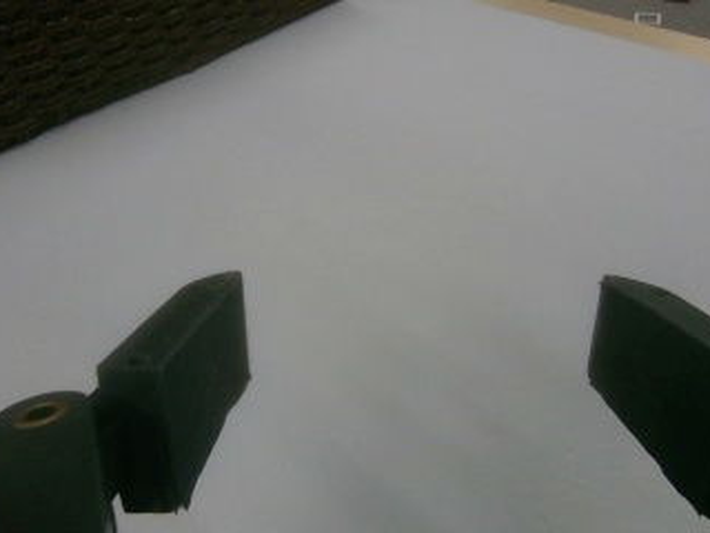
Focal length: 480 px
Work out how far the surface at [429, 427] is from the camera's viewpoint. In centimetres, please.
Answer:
18.4 cm, roughly.
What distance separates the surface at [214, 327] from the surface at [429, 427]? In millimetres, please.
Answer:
About 125 mm apart.
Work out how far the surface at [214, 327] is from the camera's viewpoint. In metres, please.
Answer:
About 0.083 m.
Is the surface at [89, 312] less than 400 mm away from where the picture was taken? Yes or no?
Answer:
yes
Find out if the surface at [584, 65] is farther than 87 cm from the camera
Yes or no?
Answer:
no
